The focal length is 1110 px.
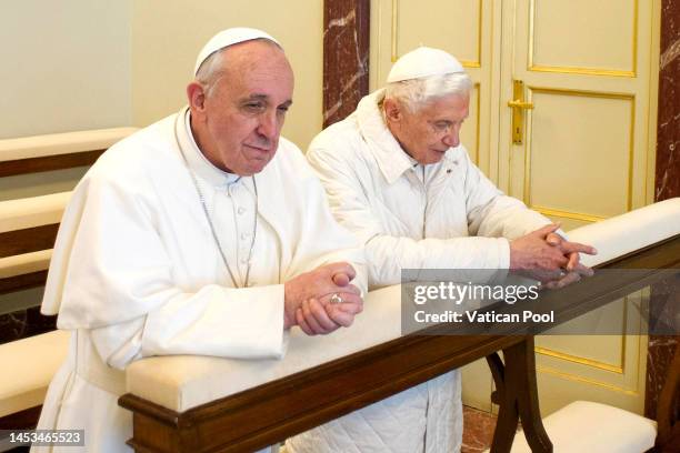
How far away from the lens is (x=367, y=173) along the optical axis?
3383 millimetres

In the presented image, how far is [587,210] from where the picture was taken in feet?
17.0

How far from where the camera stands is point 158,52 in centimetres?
668

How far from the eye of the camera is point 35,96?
6.28 m

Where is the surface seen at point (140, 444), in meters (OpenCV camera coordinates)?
(-0.40, 0.44, 2.23)

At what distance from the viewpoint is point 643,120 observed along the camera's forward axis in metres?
4.92

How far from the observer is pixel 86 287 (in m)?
2.43

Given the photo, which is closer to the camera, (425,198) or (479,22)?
(425,198)

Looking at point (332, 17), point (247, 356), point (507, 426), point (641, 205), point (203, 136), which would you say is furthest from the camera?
point (332, 17)

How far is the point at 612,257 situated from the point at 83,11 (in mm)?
4010

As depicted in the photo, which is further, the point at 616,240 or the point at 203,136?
the point at 616,240

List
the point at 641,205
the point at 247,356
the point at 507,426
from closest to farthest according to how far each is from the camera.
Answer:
the point at 247,356
the point at 507,426
the point at 641,205

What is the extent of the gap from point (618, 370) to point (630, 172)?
927mm

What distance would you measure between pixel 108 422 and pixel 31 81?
4.08 m

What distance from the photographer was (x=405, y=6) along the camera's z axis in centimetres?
577

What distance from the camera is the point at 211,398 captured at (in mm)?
2205

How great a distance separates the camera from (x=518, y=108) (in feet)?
17.5

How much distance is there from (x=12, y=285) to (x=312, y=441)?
2.26m

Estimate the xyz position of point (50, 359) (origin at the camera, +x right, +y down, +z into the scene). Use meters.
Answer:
(-0.94, 0.43, 3.62)

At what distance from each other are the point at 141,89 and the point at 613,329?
324 cm

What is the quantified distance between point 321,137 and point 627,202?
2.08 metres

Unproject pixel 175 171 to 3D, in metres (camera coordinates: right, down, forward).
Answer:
(-0.40, -0.13, 2.69)

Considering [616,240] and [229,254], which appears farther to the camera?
[616,240]
